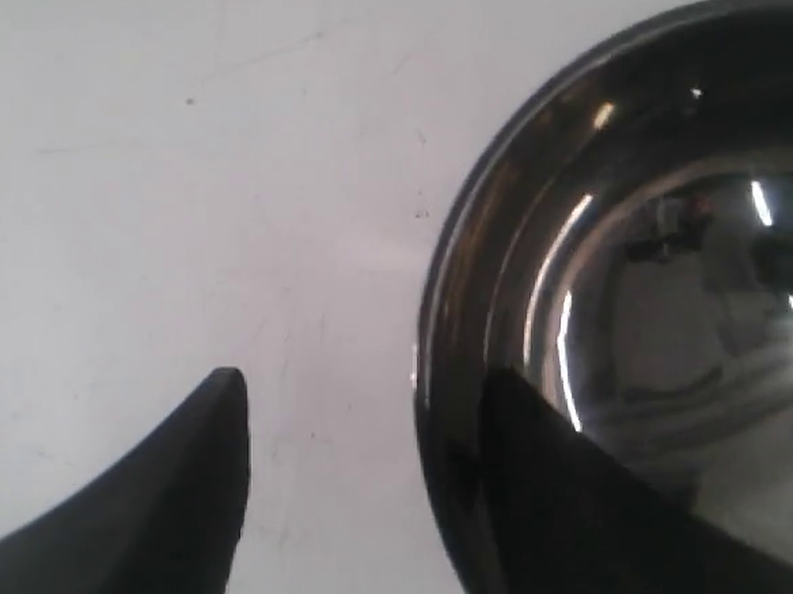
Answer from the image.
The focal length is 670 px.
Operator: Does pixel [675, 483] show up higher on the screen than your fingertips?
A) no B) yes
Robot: A
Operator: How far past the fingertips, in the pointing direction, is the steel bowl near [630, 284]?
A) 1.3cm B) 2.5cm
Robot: B
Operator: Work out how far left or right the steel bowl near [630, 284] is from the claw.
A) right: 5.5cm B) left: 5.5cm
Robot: A
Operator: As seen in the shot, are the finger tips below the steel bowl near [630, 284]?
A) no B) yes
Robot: B
